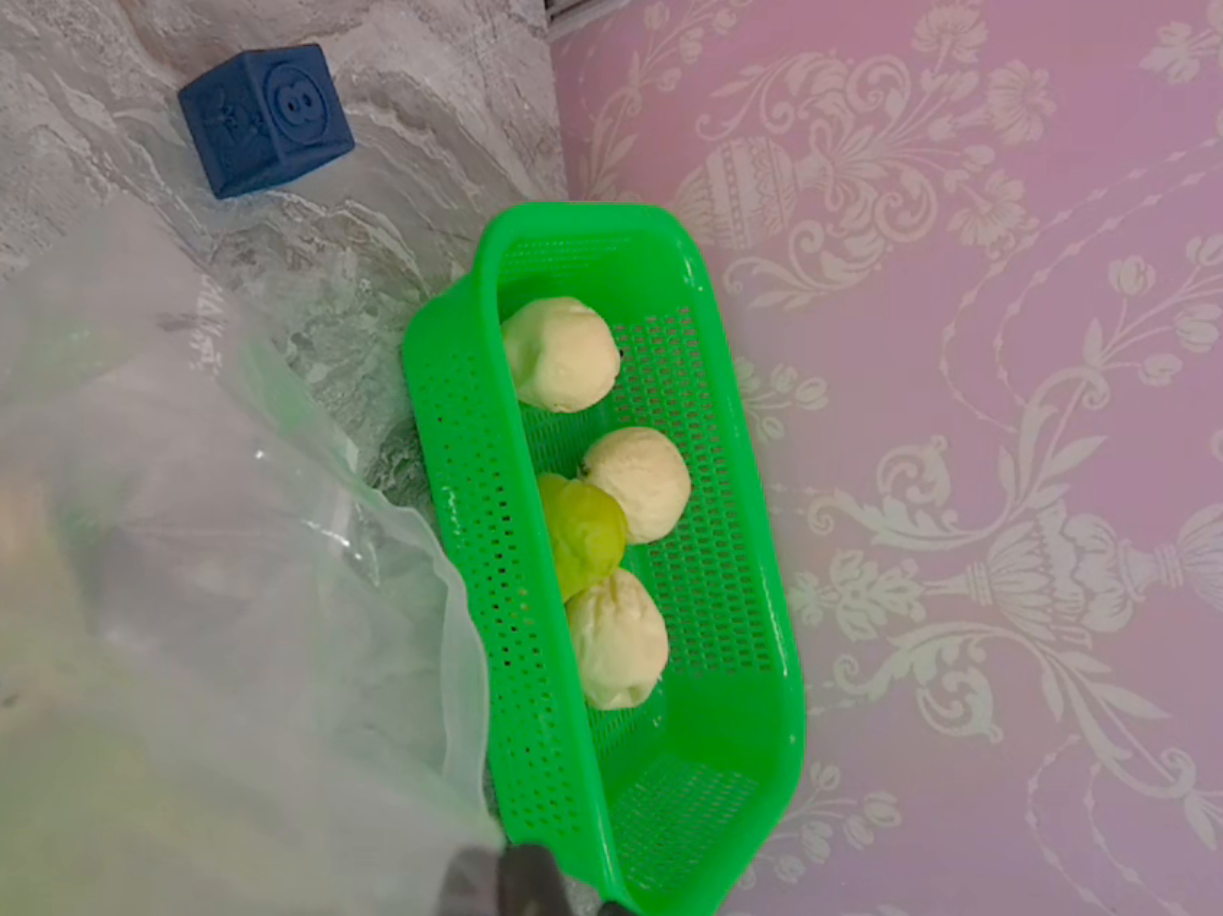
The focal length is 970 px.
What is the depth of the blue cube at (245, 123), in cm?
47.5
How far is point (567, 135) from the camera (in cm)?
84.1
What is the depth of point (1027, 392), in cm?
61.5
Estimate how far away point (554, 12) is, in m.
0.838
